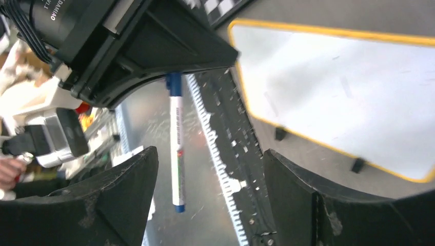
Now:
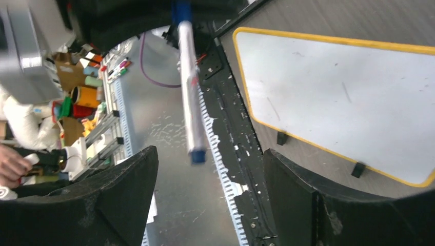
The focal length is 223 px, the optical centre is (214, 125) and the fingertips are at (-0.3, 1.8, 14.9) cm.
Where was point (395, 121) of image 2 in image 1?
[397, 116]
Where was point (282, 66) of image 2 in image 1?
[280, 60]
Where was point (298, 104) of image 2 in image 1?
[296, 99]
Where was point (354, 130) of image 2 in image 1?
[354, 126]
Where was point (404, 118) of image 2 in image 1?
[407, 113]
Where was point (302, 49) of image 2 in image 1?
[301, 42]
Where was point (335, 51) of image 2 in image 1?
[335, 44]
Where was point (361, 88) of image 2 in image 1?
[361, 82]
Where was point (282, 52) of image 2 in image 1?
[280, 45]
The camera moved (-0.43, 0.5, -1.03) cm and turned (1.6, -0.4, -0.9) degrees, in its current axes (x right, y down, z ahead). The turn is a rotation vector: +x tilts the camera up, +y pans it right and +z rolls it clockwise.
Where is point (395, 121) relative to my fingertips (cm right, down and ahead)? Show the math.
In image 1: (397, 116)
Lens distortion: small
Corrected for the turn = (397, 116) rotated by (-1.6, 0.4, 0.9) degrees = (400, 125)
Disparity in x = 400 - 395 = 5 px, too small to triangulate
Depth ~ 26.6 cm
Right of the camera ~ 21.9 cm
Down from the camera ~ -0.6 cm
From the fingertips = (right, down, depth) - fingertips = (21.9, -0.6, 26.6) - (-0.3, 1.8, 14.9) = (22.2, -2.4, 11.7) cm
Between the fingers? no
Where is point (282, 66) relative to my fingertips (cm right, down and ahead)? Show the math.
In image 1: (280, 60)
Lens distortion: small
Corrected for the turn = (280, 60) rotated by (-1.6, 0.4, 0.9) degrees = (282, 68)
Disparity in y = 68 - 66 = 2 px, too small to triangulate
Depth ~ 32.6 cm
Right of the camera ~ 10.0 cm
Down from the camera ~ -8.8 cm
From the fingertips = (right, down, depth) - fingertips = (10.0, -8.8, 32.6) - (-0.3, 1.8, 14.9) = (10.3, -10.6, 17.7) cm
Between the fingers? no
